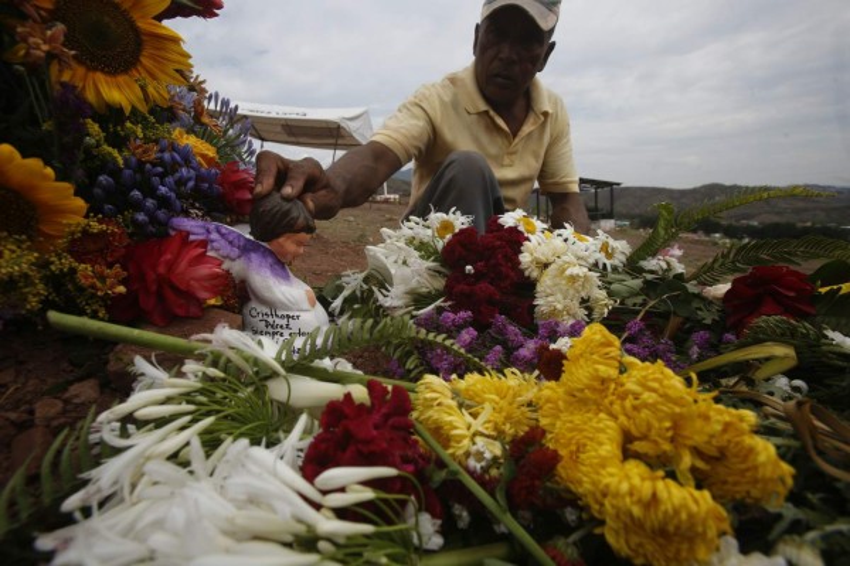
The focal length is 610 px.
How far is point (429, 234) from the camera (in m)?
1.038
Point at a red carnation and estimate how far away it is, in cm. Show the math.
Position in the image: (370, 439)
Endpoints: (320, 423), (428, 459)
Apparent span = √((428 - 320)² + (459 - 423)²) = 114 px
Real span ≈ 8.9 cm
Depth = focal length × real span / apparent span = 610 × 8.9 / 114 = 47.6 cm
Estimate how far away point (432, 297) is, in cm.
97.9
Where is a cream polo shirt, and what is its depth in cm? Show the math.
Position in the image: (485, 136)
Endpoints: (387, 119), (571, 156)
Apparent span = √((571 - 387)² + (156 - 119)²) = 188 px
Real span ≈ 46.0 cm
Depth = focal length × real span / apparent span = 610 × 46.0 / 188 = 149.3 cm
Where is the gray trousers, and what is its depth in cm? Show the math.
Position in the image: (462, 190)
Endpoints: (405, 212), (497, 186)
Apparent span = √((497 - 405)² + (212 - 186)²) = 96 px
Real span ≈ 19.3 cm
Depth = focal length × real span / apparent span = 610 × 19.3 / 96 = 122.6 cm
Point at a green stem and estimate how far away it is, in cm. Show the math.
Position in the image: (191, 347)
Endpoints: (47, 319), (412, 389)
Apparent span = √((412 - 47)² + (389 - 319)²) = 372 px
Real span ≈ 33.4 cm
Depth = focal length × real span / apparent span = 610 × 33.4 / 372 = 54.8 cm
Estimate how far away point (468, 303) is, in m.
0.905
